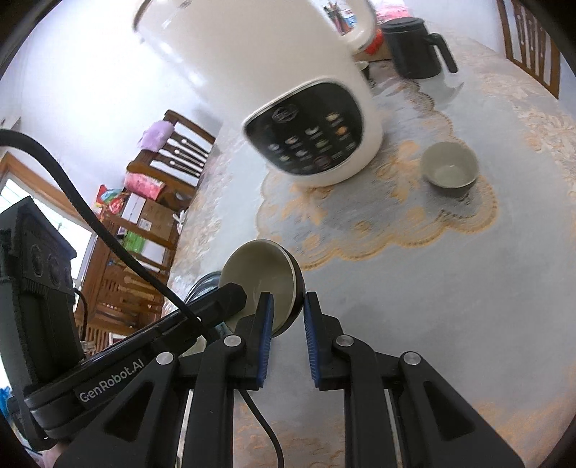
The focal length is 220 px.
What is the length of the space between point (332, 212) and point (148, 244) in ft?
5.535

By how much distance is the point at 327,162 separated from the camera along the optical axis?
0.212 meters

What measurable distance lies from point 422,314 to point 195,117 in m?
1.447

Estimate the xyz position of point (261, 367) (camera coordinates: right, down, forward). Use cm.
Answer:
(-1.0, 4.5, 6.9)

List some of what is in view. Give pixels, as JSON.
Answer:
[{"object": "black jug", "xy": [414, 47]}]

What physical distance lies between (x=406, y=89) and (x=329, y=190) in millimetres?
233

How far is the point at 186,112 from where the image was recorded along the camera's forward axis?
3.565 feet

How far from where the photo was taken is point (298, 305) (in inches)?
4.60

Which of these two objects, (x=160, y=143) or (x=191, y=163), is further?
(x=191, y=163)

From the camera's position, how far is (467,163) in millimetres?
147

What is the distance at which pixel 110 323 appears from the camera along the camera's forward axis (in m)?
0.494

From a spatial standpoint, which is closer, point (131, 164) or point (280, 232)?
point (280, 232)

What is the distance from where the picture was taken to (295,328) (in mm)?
214

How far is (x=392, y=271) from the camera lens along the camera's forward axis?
0.597 ft

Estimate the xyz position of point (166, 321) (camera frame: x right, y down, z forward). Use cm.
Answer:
(-5.3, 3.5, 8.2)

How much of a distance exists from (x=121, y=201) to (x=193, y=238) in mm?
1515

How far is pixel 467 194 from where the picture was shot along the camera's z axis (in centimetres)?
15.9

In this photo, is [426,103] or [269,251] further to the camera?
[426,103]
